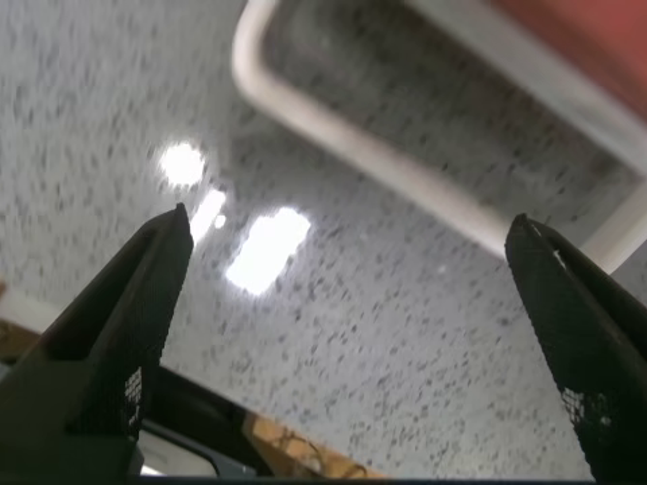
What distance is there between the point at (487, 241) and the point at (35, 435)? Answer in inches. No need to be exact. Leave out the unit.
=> 5
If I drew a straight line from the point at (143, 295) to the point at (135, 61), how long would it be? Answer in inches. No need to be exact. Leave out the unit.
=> 4
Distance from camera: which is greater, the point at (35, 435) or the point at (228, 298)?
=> point at (228, 298)
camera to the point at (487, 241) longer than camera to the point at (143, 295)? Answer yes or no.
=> yes
